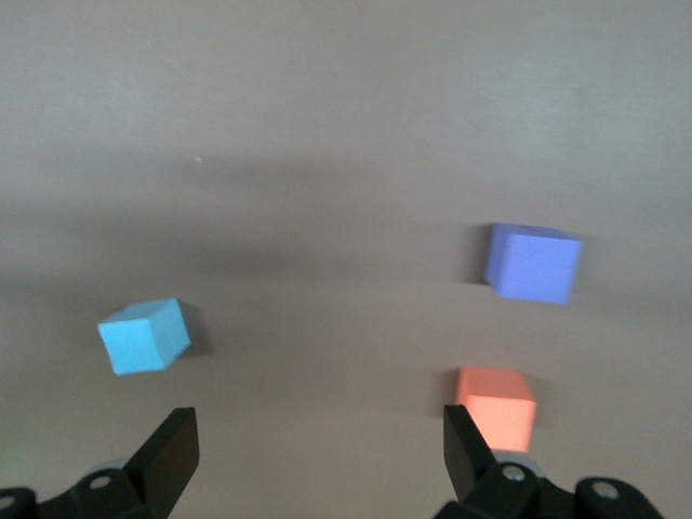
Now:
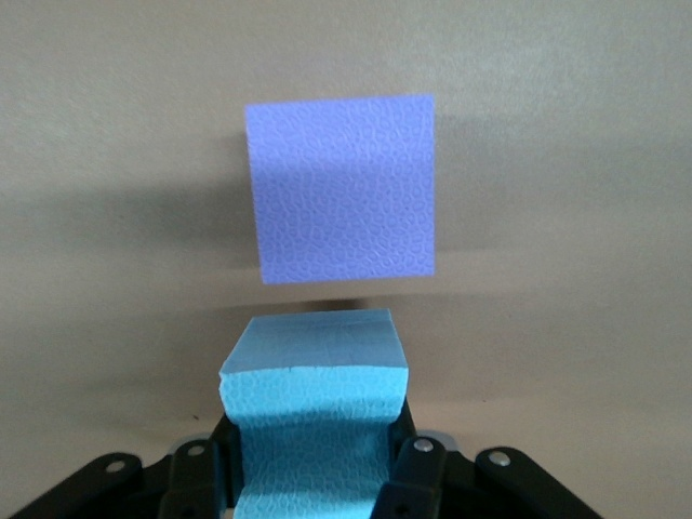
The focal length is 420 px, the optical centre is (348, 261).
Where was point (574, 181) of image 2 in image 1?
[634, 269]
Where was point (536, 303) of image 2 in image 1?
[604, 322]
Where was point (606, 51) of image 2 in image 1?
[659, 217]
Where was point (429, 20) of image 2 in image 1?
[582, 193]
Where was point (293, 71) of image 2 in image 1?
[516, 204]
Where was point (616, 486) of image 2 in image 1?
[627, 421]
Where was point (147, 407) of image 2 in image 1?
[402, 340]
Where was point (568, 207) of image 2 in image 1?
[628, 280]
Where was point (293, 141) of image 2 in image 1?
[535, 251]
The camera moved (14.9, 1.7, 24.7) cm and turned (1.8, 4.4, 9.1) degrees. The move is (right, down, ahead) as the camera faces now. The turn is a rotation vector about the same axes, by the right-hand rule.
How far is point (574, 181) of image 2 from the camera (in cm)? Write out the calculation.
Same point in image 1: (634, 269)
Lens distortion: small
Corrected for the turn = (634, 269) rotated by (-1.8, -4.4, -9.1) degrees = (588, 241)
Disparity in y = 241 - 181 = 60 px
Pixels from centre = 241 - 261 = -20 px
Depth = (focal length * move down - pixels from centre * move ahead) / disparity = (420 * 1.7 - (-20) * 24.7) / 60 = (714 - (-494)) / 60 = 1208 / 60 = 20.1 cm
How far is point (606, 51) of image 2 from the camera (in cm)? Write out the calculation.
Same point in image 1: (659, 217)
Lens distortion: small
Corrected for the turn = (659, 217) rotated by (-1.8, -4.4, -9.1) degrees = (602, 189)
Disparity in y = 189 - 51 = 138 px
Pixels from centre = 189 - 261 = -72 px
Depth = (focal length * move down - pixels from centre * move ahead) / disparity = (420 * 1.7 - (-72) * 24.7) / 138 = (714 - (-1778.4)) / 138 = 2492.4 / 138 = 18.1 cm
